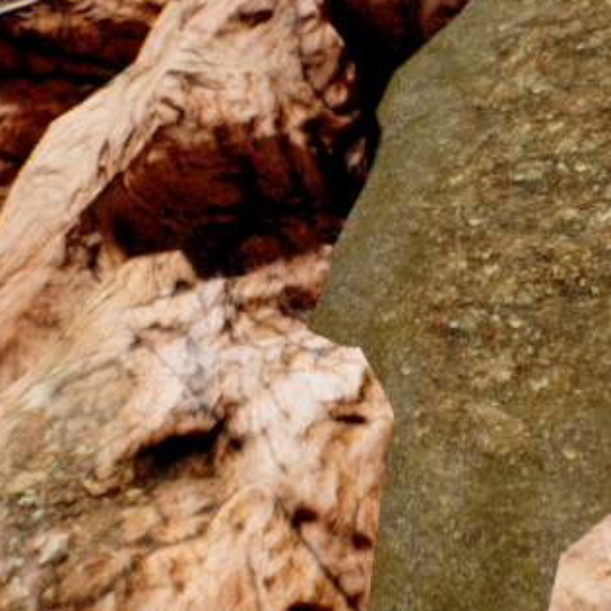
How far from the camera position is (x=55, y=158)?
1841 cm

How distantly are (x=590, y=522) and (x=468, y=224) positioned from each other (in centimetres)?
528

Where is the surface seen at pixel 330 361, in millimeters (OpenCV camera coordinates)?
(537, 980, 12002)

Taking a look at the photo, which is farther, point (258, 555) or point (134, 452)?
point (134, 452)

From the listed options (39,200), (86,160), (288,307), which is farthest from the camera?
(39,200)

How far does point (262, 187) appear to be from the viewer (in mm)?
13310

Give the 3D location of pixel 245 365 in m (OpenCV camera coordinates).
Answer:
(-1.05, 1.04, 12.34)

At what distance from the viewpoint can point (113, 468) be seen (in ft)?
38.2

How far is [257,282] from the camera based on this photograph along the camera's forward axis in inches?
523

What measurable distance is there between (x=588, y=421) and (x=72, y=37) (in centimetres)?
2012

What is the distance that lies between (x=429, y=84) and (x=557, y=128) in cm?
349

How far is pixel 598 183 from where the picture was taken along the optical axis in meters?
9.93

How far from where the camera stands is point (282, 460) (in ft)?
37.1

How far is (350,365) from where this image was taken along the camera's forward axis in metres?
11.9

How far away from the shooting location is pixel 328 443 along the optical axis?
11.2 metres

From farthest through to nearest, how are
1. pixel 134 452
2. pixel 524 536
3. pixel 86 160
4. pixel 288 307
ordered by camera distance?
pixel 86 160
pixel 288 307
pixel 134 452
pixel 524 536

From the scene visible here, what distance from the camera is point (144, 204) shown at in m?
14.4

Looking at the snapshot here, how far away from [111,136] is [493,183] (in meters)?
9.14

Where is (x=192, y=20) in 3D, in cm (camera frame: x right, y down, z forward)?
(-287, -734, 1551)

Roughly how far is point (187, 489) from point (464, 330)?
5.55 m

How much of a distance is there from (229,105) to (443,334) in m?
6.51

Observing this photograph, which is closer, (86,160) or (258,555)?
(258,555)

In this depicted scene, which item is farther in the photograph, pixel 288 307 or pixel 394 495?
pixel 288 307
